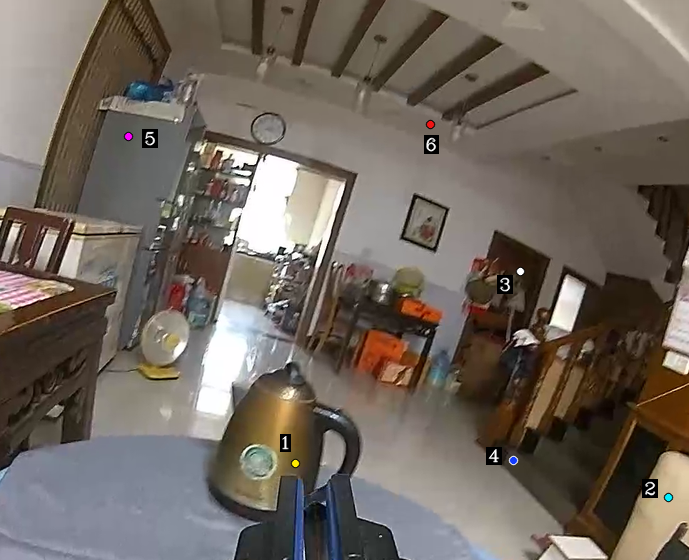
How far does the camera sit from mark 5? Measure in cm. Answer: 269
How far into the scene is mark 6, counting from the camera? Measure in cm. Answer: 449
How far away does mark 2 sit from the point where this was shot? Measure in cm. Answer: 134
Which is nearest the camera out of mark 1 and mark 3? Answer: mark 1
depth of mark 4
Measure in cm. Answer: 290
